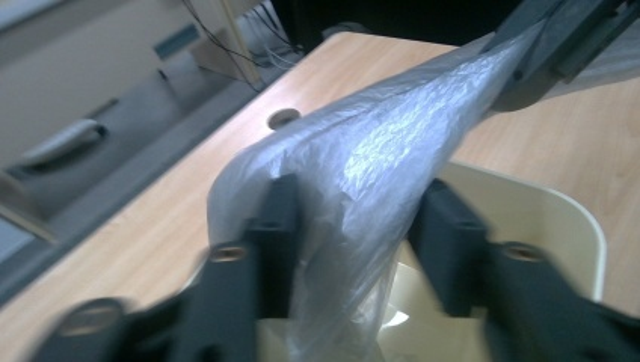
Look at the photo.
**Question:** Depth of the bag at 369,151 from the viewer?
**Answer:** Roughly 0.088 meters

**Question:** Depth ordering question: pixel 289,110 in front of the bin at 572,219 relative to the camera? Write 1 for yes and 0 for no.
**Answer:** 0

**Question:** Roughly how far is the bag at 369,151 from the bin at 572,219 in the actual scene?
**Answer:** Roughly 0.118 meters

